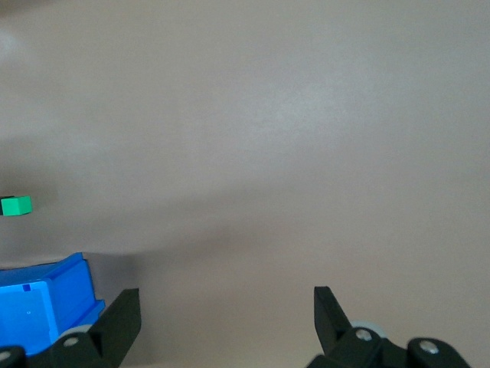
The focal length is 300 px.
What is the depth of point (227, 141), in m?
0.60
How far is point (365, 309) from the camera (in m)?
0.64
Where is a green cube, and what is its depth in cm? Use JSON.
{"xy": [16, 205], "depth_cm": 58.9}
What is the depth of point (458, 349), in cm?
64.3
